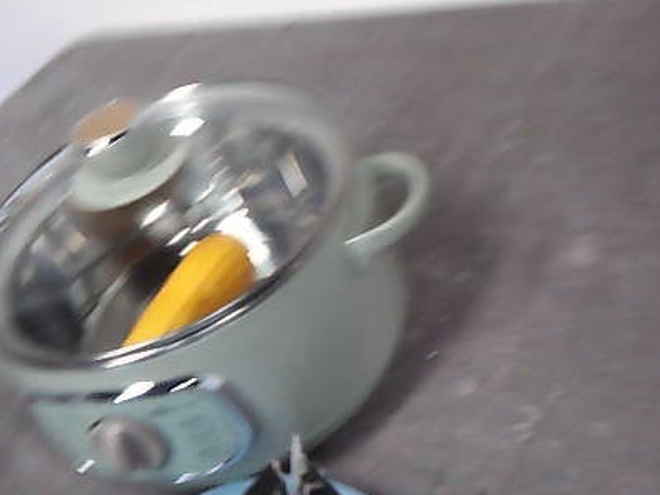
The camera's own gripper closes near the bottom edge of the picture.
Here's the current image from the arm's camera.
how much do we shift the wrist sideways to center the fingers on the yellow corn @ column 214, row 275
I need it in cm.
=> left by 4.7cm
How far forward is the yellow corn @ column 214, row 275, measured from the fingertips along where the gripper points (cm)?
=> 33.1cm
To grab the knob @ column 124, row 442, do I steer left or right?
=> left
Forward distance along the approach axis, fingertips to the knob @ column 124, row 442 (cm)?
=> 22.1cm
Forward gap along the approach axis between gripper tips and the lid @ column 242, row 162 (cm)?
=> 39.6cm
Which way must you shift to be aligned with the lid @ column 242, row 162: left or right?
=> left
